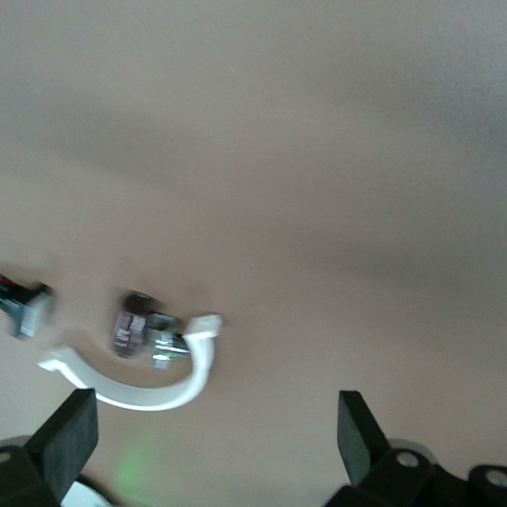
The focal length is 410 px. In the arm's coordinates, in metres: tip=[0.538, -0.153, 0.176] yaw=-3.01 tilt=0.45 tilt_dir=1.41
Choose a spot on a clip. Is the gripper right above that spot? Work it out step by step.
Clip: pixel (18, 302)
Where the gripper would land: (260, 221)
Gap right in the picture ≈ -0.221 m
Gap up in the picture ≈ -0.081 m
Picture right, in the arm's axes = (cos(yaw), sin(yaw)) = (cos(-3.01), sin(-3.01)) = (-0.991, -0.131)
Picture up, in the arm's axes = (-sin(yaw), cos(yaw)) = (0.131, -0.991)
Move = gap right × picture right + gap up × picture up = -0.221 × (-0.991, -0.131) + (-0.081) × (0.131, -0.991) = (0.208, 0.109) m
Target = tip + move = (0.538, -0.153) + (0.208, 0.109) = (0.746, -0.044) m
Distance to move = √(0.208² + 0.109²) = 0.235 m
Lined up (within 0.02 m)? 0.235 ≥ 0.02, so no
